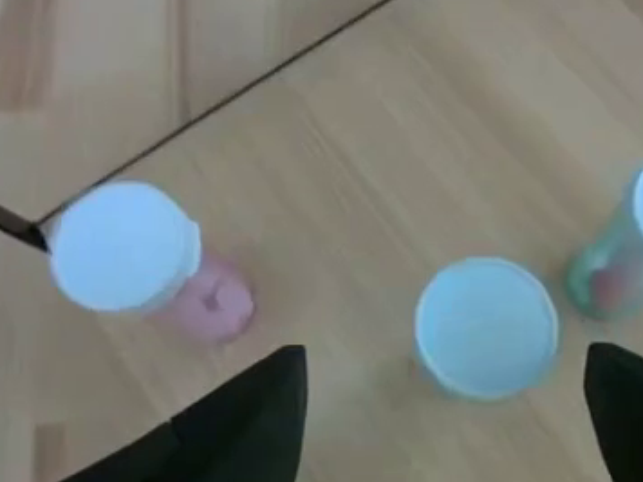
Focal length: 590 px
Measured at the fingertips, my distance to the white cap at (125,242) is 6.8 centimeters.
